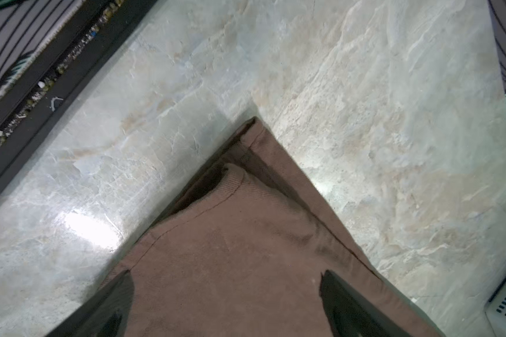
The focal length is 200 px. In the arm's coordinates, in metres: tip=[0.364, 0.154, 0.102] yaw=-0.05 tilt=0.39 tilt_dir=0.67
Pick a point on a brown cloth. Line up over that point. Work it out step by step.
Brown cloth: at (226, 267)
Where the gripper would land: (195, 204)
Error right in the picture ≈ 0.029 m
Error up in the picture ≈ -0.068 m
Picture right, in the arm's axes = (cos(yaw), sin(yaw)) = (cos(-0.05), sin(-0.05)) = (0.999, -0.050)
Picture up, in the arm's axes = (-sin(yaw), cos(yaw)) = (0.050, 0.999)
Move = error right × picture right + error up × picture up = 0.029 × (0.999, -0.050) + (-0.068) × (0.050, 0.999) = (0.026, -0.069) m
Target = tip + move = (0.364, 0.154) + (0.026, -0.069) = (0.390, 0.085) m
Length of the move = √(0.026² + (-0.069)²) = 0.074 m
Lined up to begin with (within 0.02 m)? 0.074 ≥ 0.02, so no
